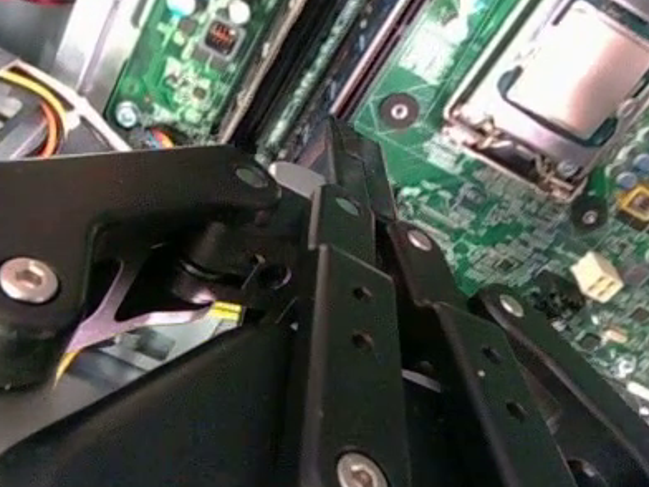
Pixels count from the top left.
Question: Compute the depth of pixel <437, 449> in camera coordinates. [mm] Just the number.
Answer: 87

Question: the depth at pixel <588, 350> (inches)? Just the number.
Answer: 10.0

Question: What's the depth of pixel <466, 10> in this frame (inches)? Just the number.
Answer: 7.2

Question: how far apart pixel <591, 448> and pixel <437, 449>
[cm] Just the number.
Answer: 3.3

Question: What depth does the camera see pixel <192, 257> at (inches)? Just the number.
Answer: 4.4

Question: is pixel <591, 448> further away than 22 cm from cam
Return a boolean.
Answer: false

